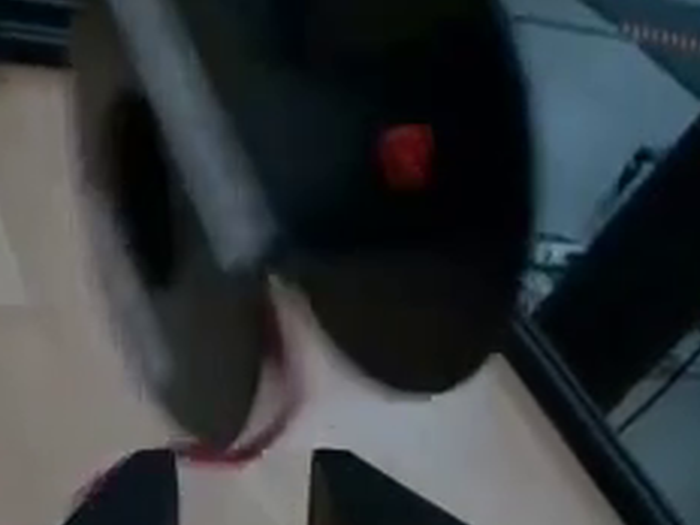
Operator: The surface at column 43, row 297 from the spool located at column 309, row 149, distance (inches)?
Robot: 15.4 in
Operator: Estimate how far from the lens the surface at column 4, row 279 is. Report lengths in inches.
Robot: 19.2 in
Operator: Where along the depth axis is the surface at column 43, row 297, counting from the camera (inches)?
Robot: 19.3 in
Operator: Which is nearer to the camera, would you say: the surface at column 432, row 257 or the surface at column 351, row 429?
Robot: the surface at column 432, row 257
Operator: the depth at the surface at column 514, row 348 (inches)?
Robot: 25.4 in
